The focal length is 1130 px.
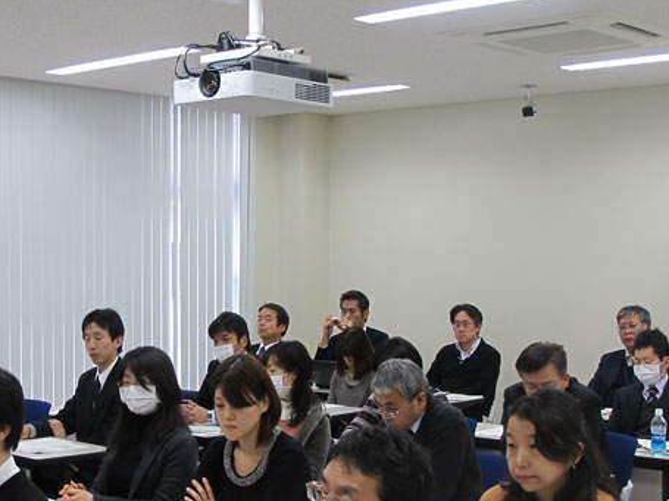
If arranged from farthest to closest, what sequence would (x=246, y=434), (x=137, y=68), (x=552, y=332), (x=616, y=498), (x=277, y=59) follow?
(x=552, y=332) → (x=137, y=68) → (x=277, y=59) → (x=246, y=434) → (x=616, y=498)

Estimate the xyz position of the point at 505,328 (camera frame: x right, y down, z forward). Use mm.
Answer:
(1406, 655, 9647)

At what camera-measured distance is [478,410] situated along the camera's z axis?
8256mm

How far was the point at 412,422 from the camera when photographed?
466 cm

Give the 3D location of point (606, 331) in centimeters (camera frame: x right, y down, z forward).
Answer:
(211, 64, 916)

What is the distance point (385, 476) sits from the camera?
7.70ft

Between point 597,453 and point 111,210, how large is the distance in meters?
6.18

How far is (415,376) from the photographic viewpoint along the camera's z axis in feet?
15.2

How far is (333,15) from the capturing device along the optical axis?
19.6 ft

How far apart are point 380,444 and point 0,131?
250 inches

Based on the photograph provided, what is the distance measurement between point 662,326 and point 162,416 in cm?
531

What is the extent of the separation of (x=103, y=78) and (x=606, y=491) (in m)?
5.86

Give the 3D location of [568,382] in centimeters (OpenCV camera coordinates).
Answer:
(118, 68, 594)

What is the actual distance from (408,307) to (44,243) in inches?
133

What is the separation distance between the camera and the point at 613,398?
23.6ft

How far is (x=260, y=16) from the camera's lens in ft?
15.8

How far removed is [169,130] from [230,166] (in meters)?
0.80

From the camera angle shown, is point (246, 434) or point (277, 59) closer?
point (246, 434)

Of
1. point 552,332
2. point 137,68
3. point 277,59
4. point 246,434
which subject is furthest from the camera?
point 552,332

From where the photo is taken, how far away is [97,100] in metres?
8.75

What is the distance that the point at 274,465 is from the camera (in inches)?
156

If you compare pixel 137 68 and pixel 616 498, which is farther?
pixel 137 68

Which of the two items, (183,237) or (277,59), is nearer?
(277,59)
